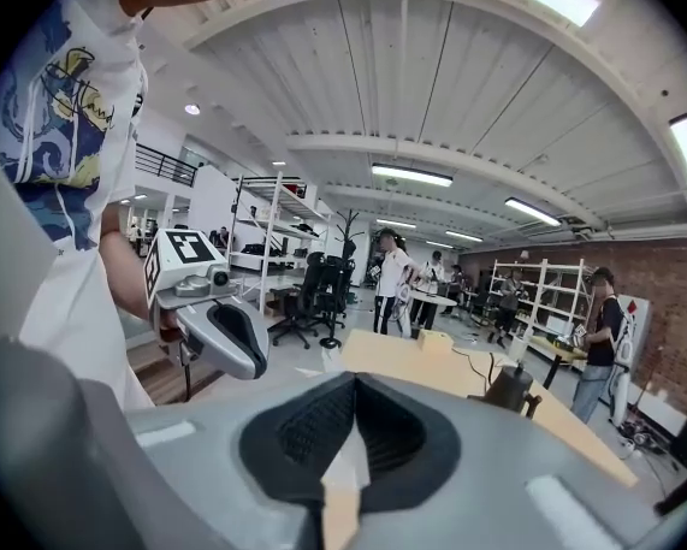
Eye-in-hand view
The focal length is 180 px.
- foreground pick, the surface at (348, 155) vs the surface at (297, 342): The surface at (297, 342).
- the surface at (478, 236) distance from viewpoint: 446 cm.
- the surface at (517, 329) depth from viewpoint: 303 cm.
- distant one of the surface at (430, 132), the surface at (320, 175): The surface at (320, 175).
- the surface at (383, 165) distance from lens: 231 cm.
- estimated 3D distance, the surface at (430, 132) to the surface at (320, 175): 249 cm.
